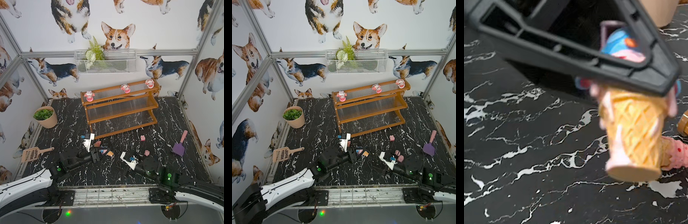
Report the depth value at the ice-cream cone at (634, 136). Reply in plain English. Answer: Around 0.109 meters.
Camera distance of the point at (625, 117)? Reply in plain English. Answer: It's roughly 0.112 meters from the lens.
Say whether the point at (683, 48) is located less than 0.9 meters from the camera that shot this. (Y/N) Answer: Y.
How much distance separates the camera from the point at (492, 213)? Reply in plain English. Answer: Approximately 0.311 meters.
